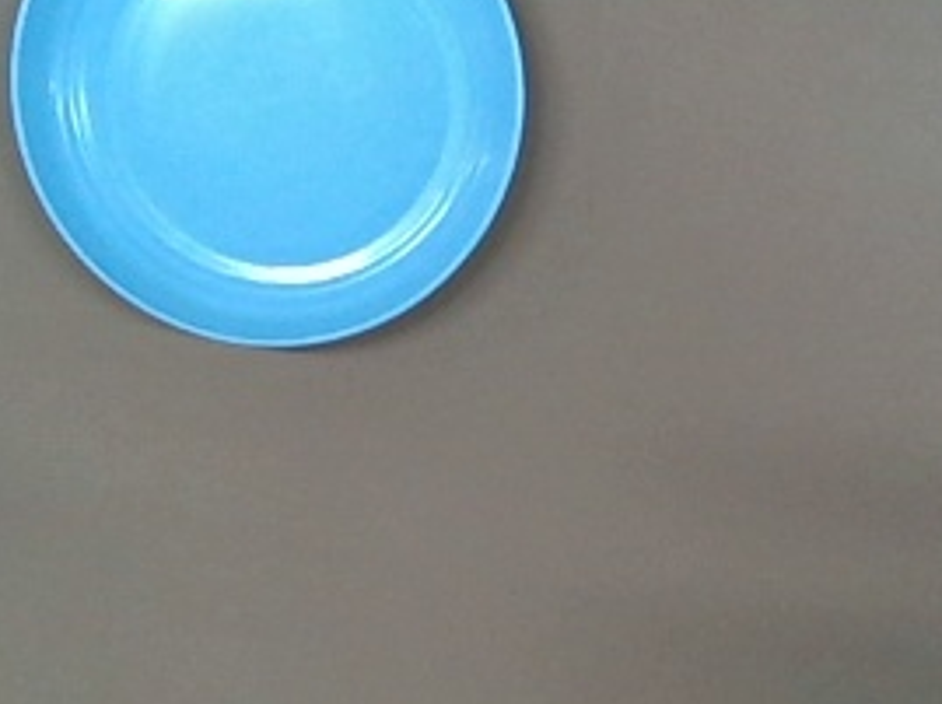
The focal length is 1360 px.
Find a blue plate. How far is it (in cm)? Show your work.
Position in the image: (271, 85)
Edges: (8, 89), (527, 89)
Apparent span = 527 - 8 = 519 px
Real span ~ 20.3 cm
Depth = focal length * real span / apparent span = 1360 * 20.3 / 519 = 53.2 cm
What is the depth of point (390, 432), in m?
0.575
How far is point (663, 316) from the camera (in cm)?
56.8
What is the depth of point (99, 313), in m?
0.564
